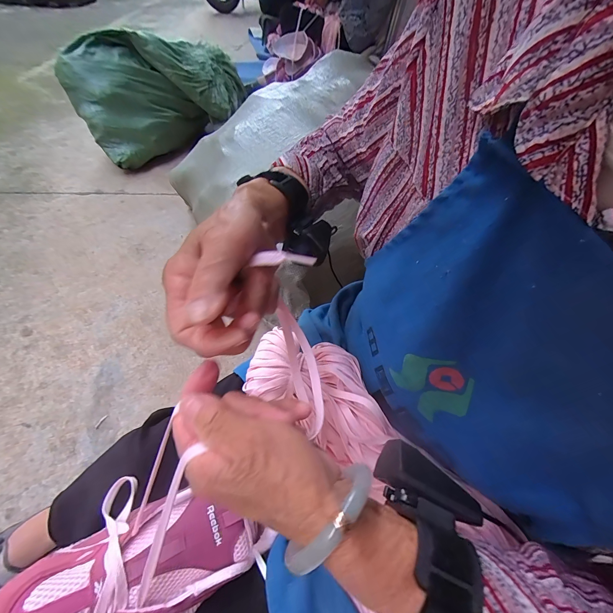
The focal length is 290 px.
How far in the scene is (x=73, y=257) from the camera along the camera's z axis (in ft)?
3.199

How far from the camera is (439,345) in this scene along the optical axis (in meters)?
0.222

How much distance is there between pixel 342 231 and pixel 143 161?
48.00 inches

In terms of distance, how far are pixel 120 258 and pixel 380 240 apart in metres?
1.019

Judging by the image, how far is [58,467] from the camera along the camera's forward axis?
613mm

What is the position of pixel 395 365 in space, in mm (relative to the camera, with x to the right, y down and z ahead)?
(81, 53, 260)

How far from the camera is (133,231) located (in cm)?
108.6

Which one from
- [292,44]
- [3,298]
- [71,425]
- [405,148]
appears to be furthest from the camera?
[292,44]

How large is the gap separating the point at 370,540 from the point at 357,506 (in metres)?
0.019

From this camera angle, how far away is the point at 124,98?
1.218 m

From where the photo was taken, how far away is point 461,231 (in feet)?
0.615

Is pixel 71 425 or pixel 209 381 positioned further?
pixel 71 425

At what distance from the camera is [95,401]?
0.699m

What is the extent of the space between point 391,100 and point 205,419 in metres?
0.286

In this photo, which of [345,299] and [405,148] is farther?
[345,299]

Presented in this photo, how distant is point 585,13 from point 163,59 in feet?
5.564

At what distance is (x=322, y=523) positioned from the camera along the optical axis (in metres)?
0.143

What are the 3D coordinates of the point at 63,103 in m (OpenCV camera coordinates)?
(-1.525, -1.275, 1.798)

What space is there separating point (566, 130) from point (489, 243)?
62mm

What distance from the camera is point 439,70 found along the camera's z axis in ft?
0.627

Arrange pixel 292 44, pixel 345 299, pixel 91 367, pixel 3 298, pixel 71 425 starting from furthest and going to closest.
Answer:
pixel 292 44
pixel 3 298
pixel 91 367
pixel 71 425
pixel 345 299

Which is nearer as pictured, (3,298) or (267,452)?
(267,452)

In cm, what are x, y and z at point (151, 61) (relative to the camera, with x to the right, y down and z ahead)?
(-68.1, -107.6, 125.7)
